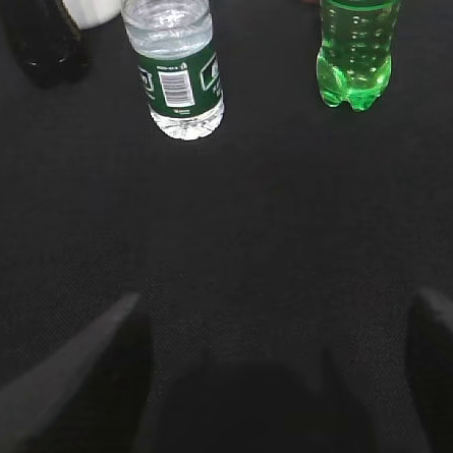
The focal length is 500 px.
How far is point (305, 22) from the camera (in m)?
0.475
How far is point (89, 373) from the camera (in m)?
0.084
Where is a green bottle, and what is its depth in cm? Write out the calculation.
Position in the image: (357, 52)
Edge pixels: (319, 52), (391, 56)
Size in pixels = √((391 − 319)² + (56 − 52)²) = 72 px
Real size ≈ 5.5 cm
Distance = focal length × real size ÷ size in pixels = 500 × 5.5 ÷ 72 = 38.2 cm
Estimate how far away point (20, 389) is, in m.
0.078
